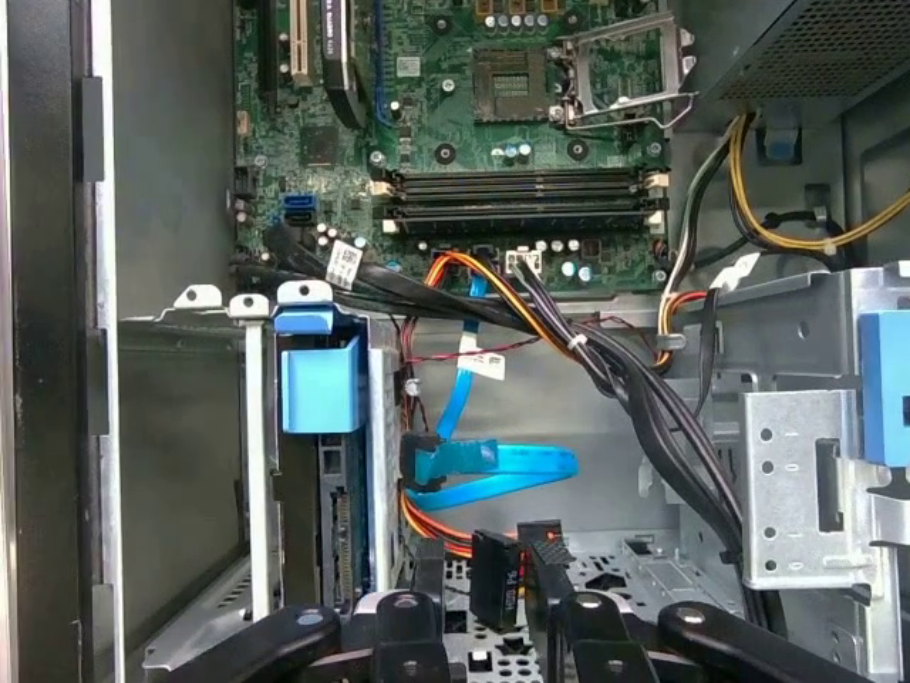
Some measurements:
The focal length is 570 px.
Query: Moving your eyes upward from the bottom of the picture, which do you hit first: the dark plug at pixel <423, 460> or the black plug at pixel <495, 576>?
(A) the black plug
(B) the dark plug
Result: A
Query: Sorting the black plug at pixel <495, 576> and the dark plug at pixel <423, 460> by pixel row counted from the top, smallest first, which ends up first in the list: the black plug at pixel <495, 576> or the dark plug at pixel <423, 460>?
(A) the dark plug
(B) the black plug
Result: A
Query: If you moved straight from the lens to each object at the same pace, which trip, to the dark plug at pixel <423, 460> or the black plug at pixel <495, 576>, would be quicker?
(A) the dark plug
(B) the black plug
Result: B
